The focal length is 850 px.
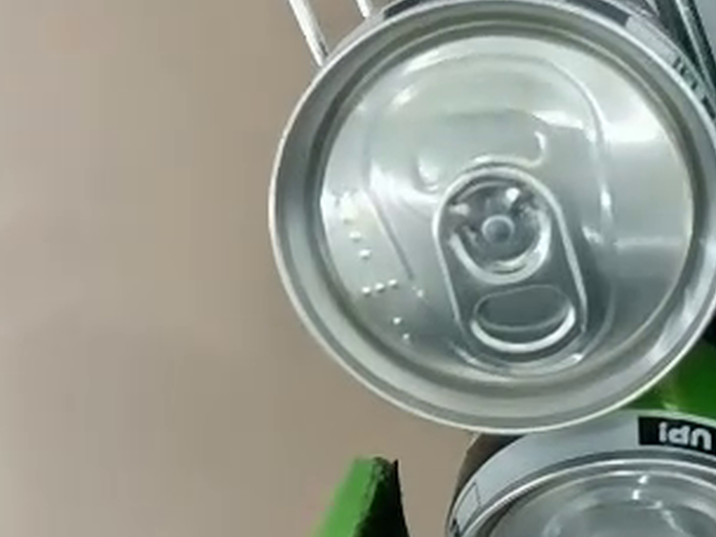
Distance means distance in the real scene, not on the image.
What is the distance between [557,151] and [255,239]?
0.19 m

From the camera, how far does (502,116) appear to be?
0.09 m

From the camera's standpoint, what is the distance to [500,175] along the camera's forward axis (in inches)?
3.63

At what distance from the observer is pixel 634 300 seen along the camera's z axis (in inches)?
3.74

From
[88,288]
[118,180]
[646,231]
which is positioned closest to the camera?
[646,231]

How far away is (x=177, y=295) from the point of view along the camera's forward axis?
0.29 m

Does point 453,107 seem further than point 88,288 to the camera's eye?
No

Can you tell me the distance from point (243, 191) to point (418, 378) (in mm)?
169

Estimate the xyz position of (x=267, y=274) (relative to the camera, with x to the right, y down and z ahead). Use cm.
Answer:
(-3.0, 0.2, 27.6)

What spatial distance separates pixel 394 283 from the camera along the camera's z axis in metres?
0.10

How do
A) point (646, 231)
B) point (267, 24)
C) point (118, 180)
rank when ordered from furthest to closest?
point (118, 180)
point (267, 24)
point (646, 231)

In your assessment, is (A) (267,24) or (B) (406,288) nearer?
(B) (406,288)

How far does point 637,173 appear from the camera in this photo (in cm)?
8.8

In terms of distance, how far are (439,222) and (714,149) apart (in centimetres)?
3.2

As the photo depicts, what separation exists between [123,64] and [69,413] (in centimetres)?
14.3

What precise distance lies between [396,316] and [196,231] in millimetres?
183

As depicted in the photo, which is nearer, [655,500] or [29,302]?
[655,500]

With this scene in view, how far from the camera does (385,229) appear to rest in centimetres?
10.0

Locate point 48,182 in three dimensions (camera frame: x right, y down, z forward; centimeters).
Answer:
(-10.9, -2.8, 28.5)

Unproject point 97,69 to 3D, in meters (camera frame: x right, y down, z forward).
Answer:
(-0.085, -0.062, 0.263)

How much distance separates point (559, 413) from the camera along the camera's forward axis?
0.337ft

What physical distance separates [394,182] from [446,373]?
0.03 metres

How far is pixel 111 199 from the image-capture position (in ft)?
0.92
